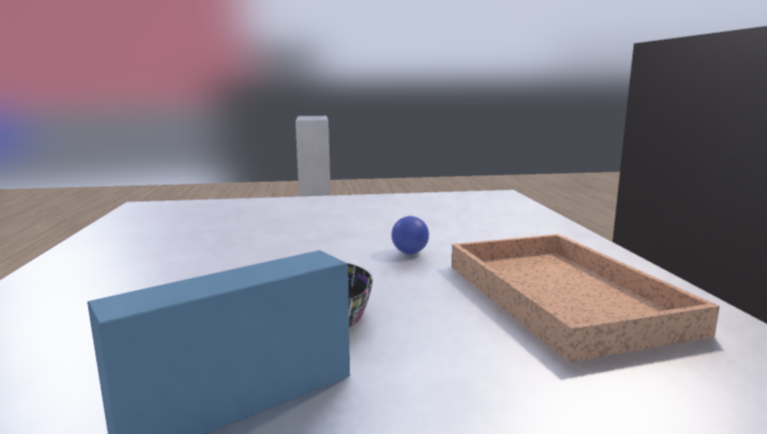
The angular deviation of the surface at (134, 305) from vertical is 90 deg.
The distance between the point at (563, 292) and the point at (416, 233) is 0.187 metres.
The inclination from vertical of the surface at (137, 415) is 0 deg.
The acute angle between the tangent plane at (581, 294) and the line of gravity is 90 deg.
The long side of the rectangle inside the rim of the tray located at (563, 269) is 0.214 metres.
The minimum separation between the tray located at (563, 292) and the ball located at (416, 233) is 0.045 metres.
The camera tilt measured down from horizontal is 14 deg.
